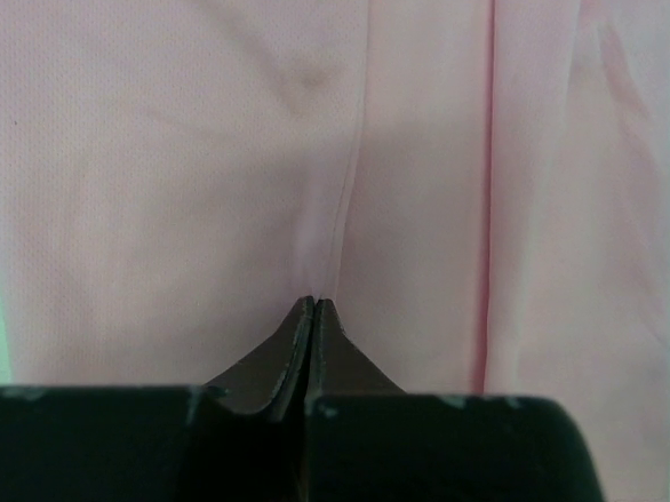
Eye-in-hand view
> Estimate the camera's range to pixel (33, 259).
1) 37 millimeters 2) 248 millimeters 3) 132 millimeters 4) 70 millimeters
3
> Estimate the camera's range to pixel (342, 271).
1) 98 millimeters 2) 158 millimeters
2
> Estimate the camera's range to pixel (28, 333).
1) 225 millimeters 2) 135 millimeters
2
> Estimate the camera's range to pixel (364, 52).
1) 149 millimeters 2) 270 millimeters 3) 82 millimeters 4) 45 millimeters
1
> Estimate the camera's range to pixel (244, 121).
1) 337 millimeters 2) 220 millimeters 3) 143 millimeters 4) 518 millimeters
3
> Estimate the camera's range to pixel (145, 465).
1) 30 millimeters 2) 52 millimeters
1
